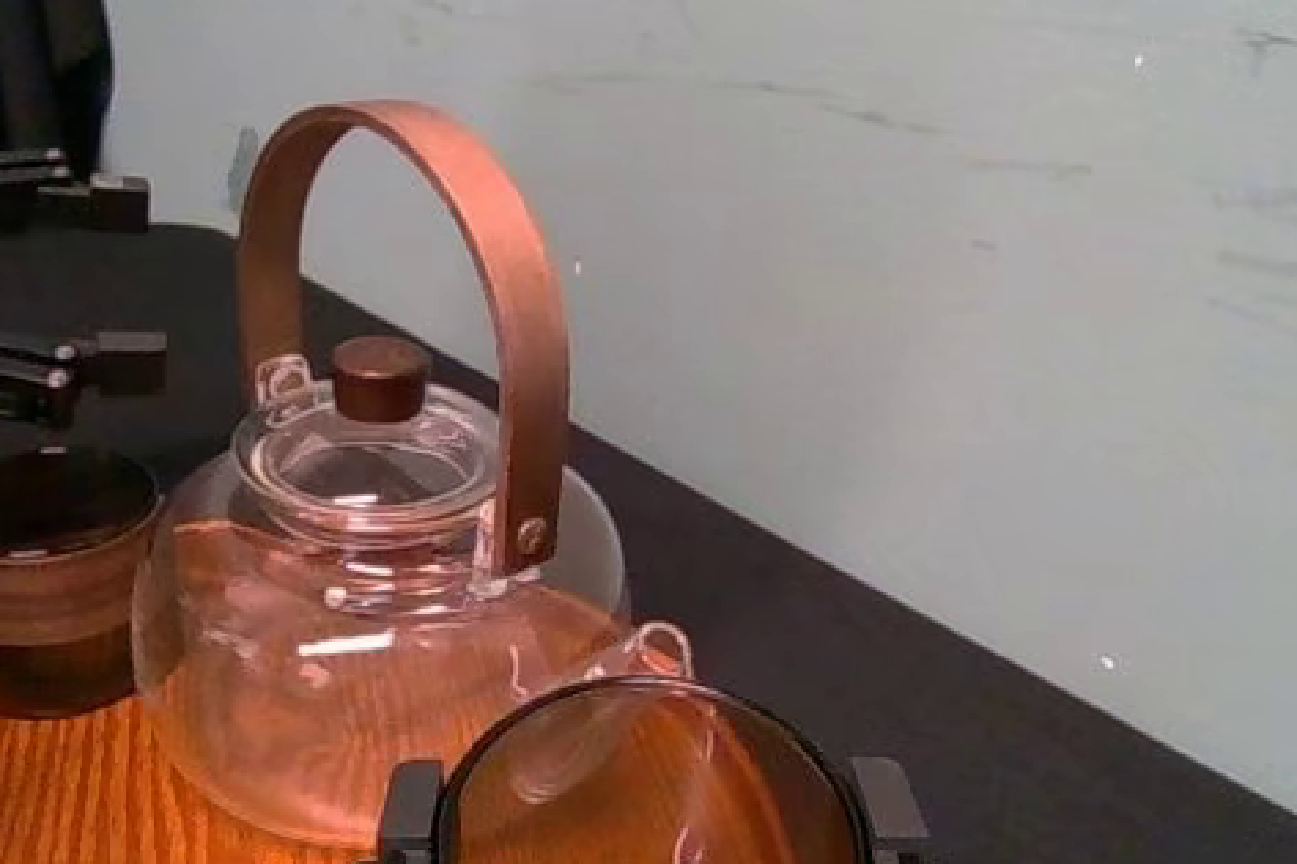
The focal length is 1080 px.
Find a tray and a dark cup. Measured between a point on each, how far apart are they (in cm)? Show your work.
Tray: at (69, 851), depth ~ 28.1 cm
Dark cup: at (20, 640), depth ~ 30.7 cm
Difference across the image ~ 5.8 cm
Depth difference = 30.7 - 28.1 = 2.6 cm
Distance = sqrt(difference across the image**2 + depth difference**2) = sqrt(5.8**2 + 2.6**2) = 6.4 cm
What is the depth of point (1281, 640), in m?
0.337
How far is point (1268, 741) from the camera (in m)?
0.348
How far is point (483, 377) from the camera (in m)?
0.602
